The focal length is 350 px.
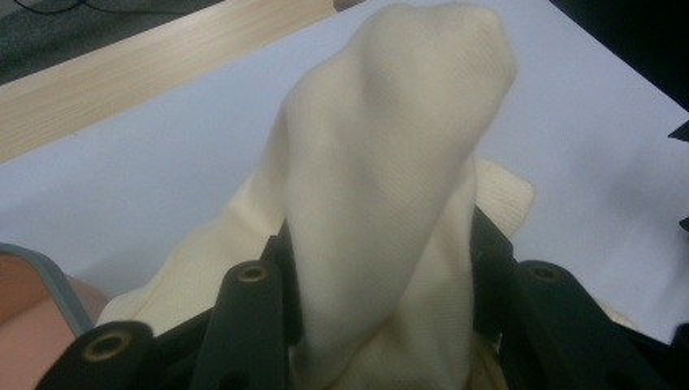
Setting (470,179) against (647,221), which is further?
(647,221)

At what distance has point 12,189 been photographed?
0.943ft

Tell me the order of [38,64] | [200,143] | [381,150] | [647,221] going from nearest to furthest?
[381,150] → [200,143] → [647,221] → [38,64]

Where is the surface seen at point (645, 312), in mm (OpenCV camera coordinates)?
(296, 116, 344)

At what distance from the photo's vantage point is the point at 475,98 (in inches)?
3.06

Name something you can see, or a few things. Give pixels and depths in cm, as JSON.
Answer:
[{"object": "cloth", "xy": [390, 161], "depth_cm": 7.9}]

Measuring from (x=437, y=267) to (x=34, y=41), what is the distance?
1564mm

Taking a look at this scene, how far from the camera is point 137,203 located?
11.83 inches

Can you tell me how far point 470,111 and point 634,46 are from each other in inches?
24.21

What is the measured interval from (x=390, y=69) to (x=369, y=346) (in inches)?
2.62

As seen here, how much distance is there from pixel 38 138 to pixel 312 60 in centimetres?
27.6

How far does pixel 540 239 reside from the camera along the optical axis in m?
0.353

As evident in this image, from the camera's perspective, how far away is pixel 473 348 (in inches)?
3.17

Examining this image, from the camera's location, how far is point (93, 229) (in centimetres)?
28.6

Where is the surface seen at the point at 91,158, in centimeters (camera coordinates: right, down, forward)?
(-22.3, -3.3, 30.9)

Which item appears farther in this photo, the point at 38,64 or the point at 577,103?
the point at 38,64

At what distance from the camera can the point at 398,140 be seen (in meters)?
0.078

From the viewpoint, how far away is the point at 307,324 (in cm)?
8.0
